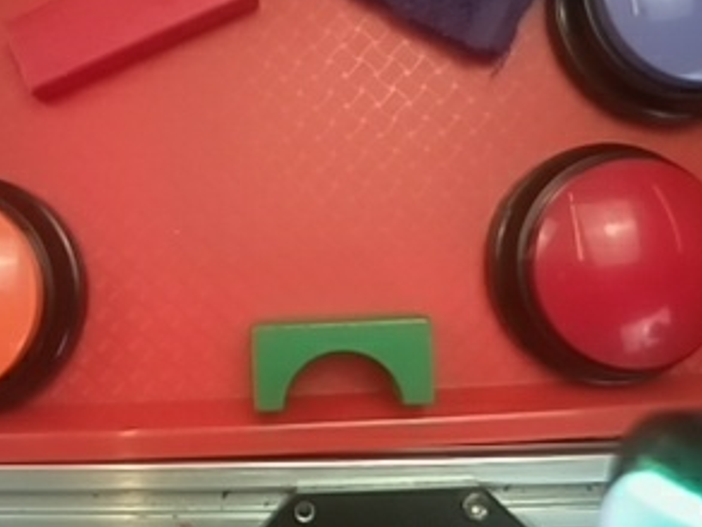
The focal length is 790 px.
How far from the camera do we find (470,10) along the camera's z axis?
0.955 feet

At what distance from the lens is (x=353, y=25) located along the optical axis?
30.3cm

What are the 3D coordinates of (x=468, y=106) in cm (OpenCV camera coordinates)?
(4.5, -6.0, 30.4)

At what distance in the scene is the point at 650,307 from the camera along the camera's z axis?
272 millimetres

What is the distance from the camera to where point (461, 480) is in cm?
29.3

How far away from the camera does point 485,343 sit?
0.300 meters

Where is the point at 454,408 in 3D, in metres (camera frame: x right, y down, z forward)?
(0.037, 0.053, 0.289)

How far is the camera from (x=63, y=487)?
0.933 ft

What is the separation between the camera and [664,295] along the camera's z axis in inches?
10.69

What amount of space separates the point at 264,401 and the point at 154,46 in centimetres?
13.9

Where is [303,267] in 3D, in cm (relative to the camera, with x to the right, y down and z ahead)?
(-1.8, 0.1, 29.8)

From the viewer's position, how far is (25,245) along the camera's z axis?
0.264m

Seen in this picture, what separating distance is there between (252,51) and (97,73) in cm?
6.0

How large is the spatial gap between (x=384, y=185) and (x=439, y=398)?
0.270 ft

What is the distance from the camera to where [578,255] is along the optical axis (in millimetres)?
273

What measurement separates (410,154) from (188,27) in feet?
0.317

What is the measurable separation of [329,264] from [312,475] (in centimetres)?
7.8

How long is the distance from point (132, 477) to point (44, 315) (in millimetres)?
69
